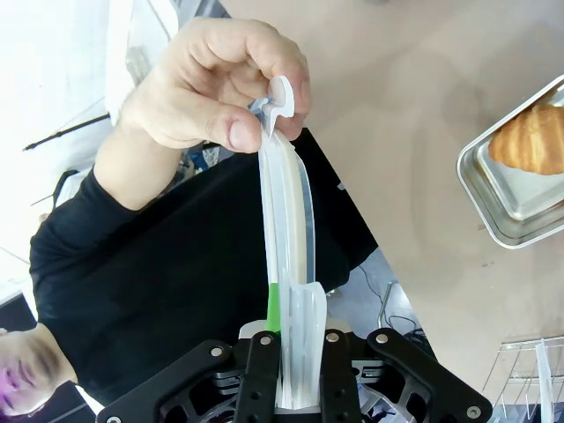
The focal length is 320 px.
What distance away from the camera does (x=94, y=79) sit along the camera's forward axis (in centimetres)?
178.9

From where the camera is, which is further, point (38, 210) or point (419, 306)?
point (38, 210)

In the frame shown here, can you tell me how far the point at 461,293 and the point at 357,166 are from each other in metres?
0.256

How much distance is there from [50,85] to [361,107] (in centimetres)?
208.5

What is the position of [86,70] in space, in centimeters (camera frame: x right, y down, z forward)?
(-128.3, -93.1, 167.1)

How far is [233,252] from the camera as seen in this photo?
52.1 centimetres

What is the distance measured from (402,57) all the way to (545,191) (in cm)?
23.7

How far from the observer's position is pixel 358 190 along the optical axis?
0.504 metres

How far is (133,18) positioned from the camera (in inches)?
33.44

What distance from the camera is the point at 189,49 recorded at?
167 millimetres

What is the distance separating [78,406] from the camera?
4291mm

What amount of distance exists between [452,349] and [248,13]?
707 millimetres

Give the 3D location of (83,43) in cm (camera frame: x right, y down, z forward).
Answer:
(-119.5, -101.6, 145.7)

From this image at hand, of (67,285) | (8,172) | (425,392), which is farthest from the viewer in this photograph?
(8,172)

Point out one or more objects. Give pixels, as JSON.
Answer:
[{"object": "lid", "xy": [287, 231]}]

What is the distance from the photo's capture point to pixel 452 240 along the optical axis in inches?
16.00

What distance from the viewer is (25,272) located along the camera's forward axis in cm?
363.7

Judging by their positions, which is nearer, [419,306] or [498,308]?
[498,308]
